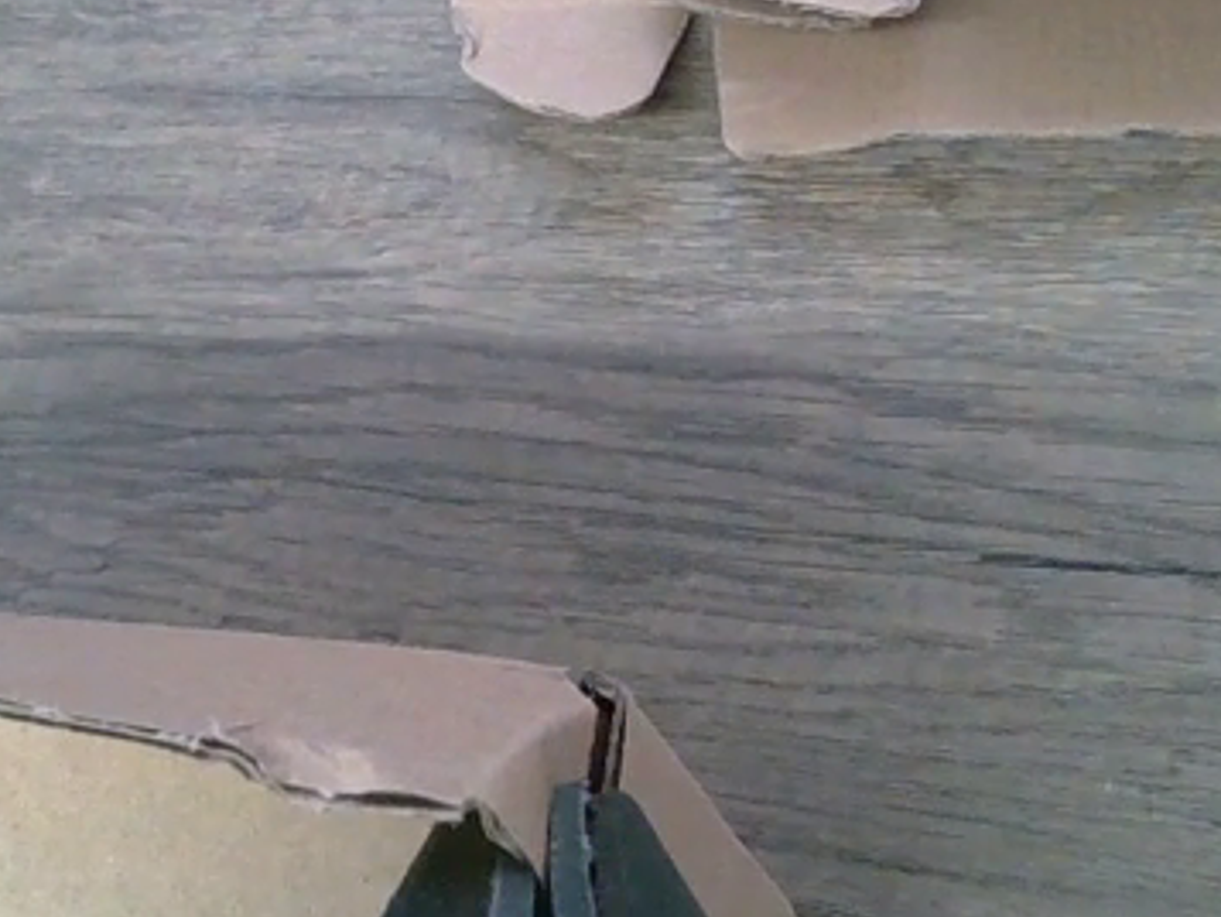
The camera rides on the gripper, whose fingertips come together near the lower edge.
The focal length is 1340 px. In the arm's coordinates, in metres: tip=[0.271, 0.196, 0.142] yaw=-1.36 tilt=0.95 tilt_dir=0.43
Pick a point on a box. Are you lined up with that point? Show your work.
Box: at (117, 826)
Spot straight below the gripper: (538, 878)
Offset right in the image ≈ -0.035 m
Offset up in the image ≈ 0.004 m
Image right, in the arm's axes = (cos(yaw), sin(yaw)) = (cos(-1.36), sin(-1.36)) = (0.209, -0.978)
Image up, in the arm's axes = (-sin(yaw), cos(yaw)) = (0.978, 0.209)
Move = offset right * image right + offset up * image up = -0.035 * (0.209, -0.978) + 0.004 * (0.978, 0.209) = (-0.003, 0.035) m
New position = tip + move = (0.271, 0.196) + (-0.003, 0.035) = (0.268, 0.231) m
Distance to move = sqrt((-0.003)^2 + 0.035^2) = 0.035 m
Lined up (within 0.02 m)? 0.035 >= 0.02, so no
